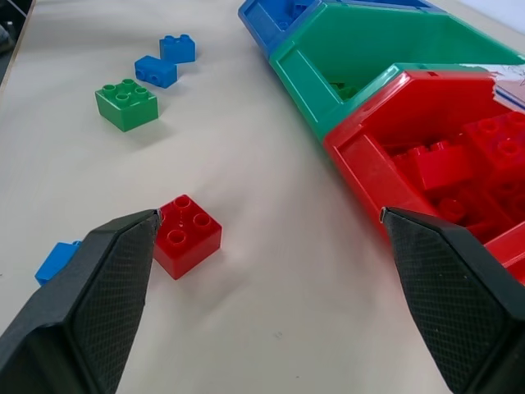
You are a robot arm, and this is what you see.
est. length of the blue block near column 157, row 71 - 1.4 inches
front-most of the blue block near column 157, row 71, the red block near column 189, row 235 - the red block
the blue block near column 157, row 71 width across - 0.9 inches
